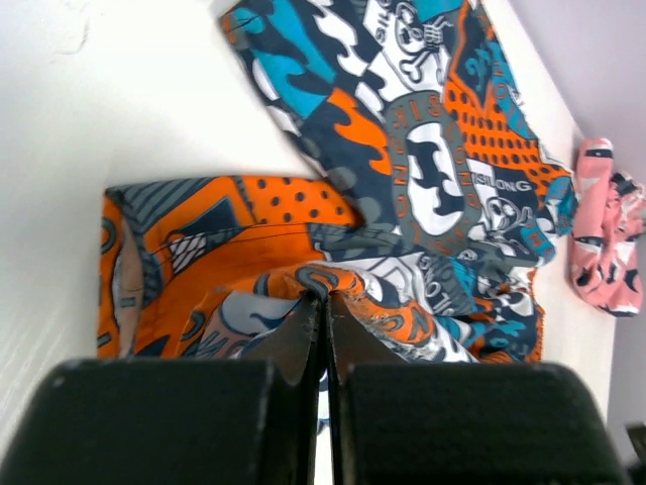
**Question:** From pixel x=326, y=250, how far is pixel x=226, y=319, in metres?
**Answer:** 0.139

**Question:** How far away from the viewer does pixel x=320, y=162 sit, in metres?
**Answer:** 0.273

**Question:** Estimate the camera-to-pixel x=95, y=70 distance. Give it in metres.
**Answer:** 0.196

